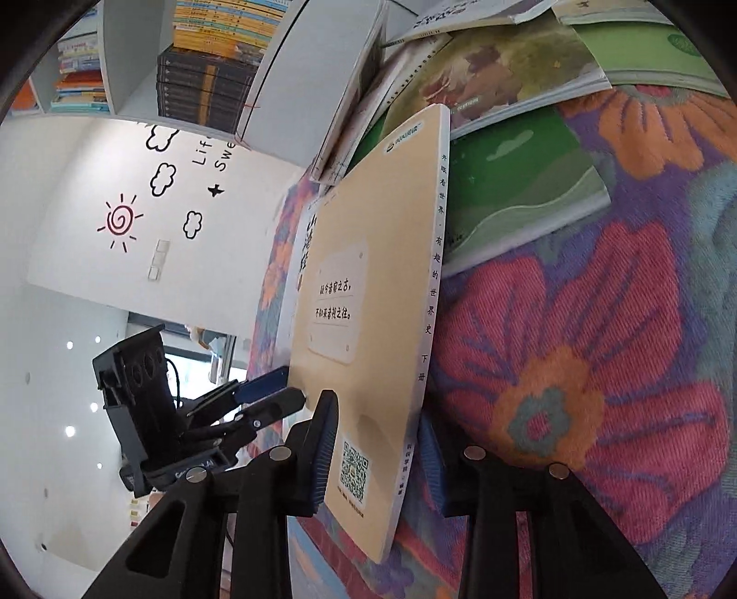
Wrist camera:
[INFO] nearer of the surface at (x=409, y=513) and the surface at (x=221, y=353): surface at (x=409, y=513)
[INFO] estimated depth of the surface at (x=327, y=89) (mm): 368
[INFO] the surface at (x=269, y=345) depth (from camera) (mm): 324
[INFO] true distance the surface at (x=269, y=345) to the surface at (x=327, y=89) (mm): 444
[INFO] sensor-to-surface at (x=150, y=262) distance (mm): 1253
